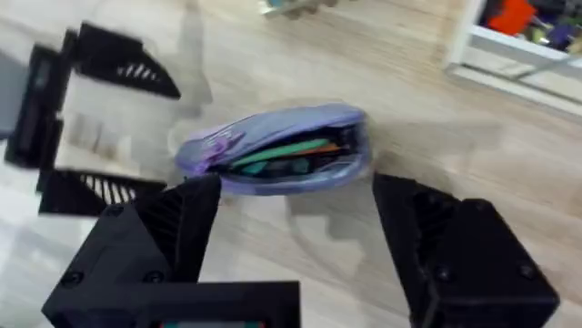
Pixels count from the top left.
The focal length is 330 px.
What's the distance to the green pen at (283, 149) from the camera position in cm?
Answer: approximately 35.8 cm
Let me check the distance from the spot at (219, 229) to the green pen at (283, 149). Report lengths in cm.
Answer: approximately 15.1 cm
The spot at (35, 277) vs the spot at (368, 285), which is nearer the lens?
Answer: the spot at (368, 285)
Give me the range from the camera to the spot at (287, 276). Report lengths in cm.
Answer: approximately 42.0 cm
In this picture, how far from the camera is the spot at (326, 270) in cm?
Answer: approximately 41.3 cm
